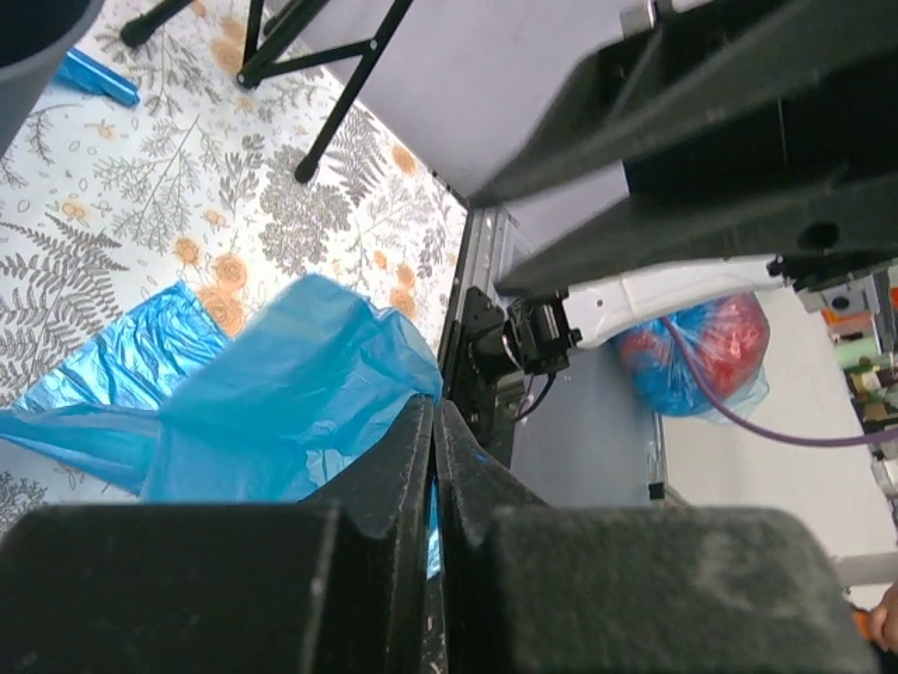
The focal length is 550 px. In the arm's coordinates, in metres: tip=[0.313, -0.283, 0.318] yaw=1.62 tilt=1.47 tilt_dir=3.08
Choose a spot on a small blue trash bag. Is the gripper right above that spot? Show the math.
Small blue trash bag: at (155, 365)
Spot straight below the gripper: (84, 550)
Offset right in the image: about 0.006 m
Offset up in the image: about 0.126 m
Image right, in the arm's axes = (cos(yaw), sin(yaw)) = (cos(1.62), sin(1.62)) = (-0.049, 0.999)
Image up, in the arm's axes = (-sin(yaw), cos(yaw)) = (-0.999, -0.049)
Move = offset right * image right + offset up * image up = 0.006 * (-0.049, 0.999) + 0.126 * (-0.999, -0.049) = (-0.126, 0.000) m
Goal = tip + move = (0.313, -0.283) + (-0.126, 0.000) = (0.187, -0.283) m
Length of the move = sqrt((-0.126)^2 + 0.000^2) = 0.126 m
Lined up (within 0.02 m)? 0.126 >= 0.02, so no
